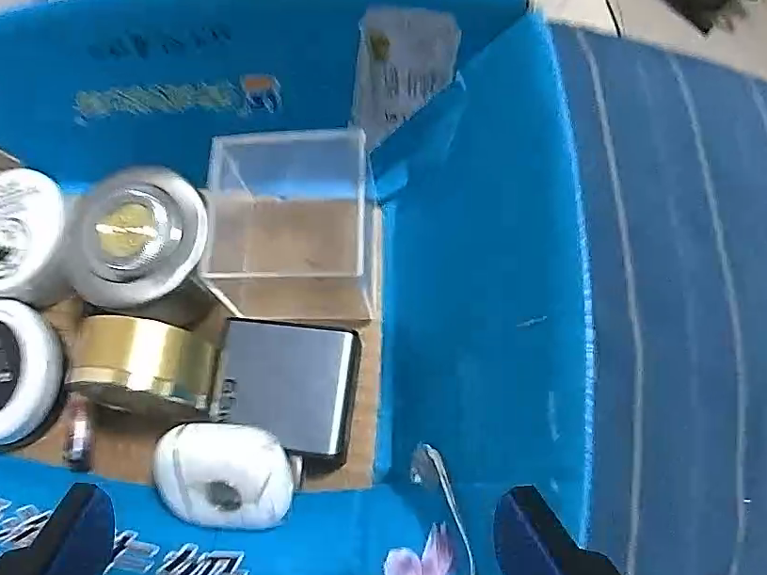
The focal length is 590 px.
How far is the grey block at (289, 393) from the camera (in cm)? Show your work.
Real span ≈ 4.9 cm
Opposite edges: (222, 383), (352, 403)
Span in pixels = sqrt((352 - 222)^2 + (403 - 383)^2) = 132 px
Depth = focal length * real span / span in pixels = 590 * 4.9 / 132 = 21.9 cm
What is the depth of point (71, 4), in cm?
16.7
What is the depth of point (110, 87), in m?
0.204
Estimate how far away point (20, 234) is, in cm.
22.2
